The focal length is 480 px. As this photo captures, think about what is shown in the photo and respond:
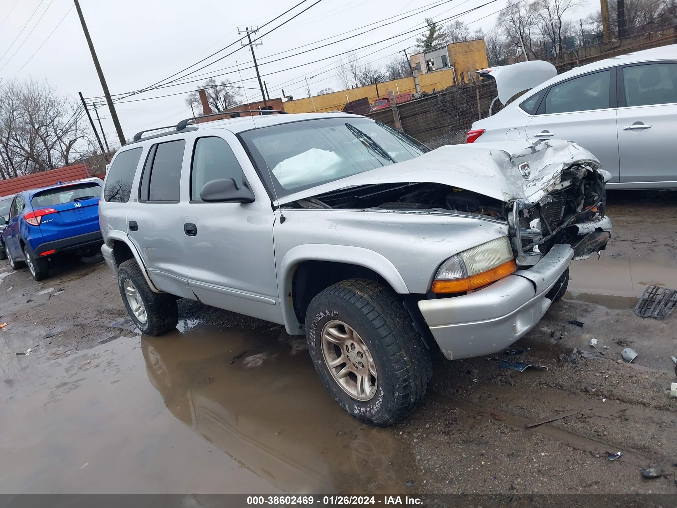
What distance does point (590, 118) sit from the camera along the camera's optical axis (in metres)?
5.22

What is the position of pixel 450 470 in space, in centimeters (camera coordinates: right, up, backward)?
(56, -108, -238)

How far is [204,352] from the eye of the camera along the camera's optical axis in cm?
439

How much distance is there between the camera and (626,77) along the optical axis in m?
5.09

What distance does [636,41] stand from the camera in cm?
1911

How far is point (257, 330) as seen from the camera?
4.63m

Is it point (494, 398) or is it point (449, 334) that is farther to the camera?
point (494, 398)

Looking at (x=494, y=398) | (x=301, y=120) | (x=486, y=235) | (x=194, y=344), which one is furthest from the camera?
(x=194, y=344)

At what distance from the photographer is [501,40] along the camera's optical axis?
2496 inches

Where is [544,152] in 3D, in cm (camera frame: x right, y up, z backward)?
(135, 66, -314)

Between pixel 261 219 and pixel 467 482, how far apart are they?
6.23 feet

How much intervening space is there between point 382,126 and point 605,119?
260 centimetres

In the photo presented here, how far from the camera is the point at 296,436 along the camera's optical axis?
2889 mm

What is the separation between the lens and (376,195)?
331 cm

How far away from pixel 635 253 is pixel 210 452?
4.01 meters

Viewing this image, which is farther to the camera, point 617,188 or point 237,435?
point 617,188

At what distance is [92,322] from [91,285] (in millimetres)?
2199

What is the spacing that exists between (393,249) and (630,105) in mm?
4109

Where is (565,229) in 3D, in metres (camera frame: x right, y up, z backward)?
(1.46, 0.16, -3.08)

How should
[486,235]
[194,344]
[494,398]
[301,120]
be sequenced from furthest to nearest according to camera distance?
1. [194,344]
2. [301,120]
3. [494,398]
4. [486,235]

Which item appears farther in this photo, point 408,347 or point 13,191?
point 13,191

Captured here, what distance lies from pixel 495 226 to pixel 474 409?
1119mm

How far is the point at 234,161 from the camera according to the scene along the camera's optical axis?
3395mm
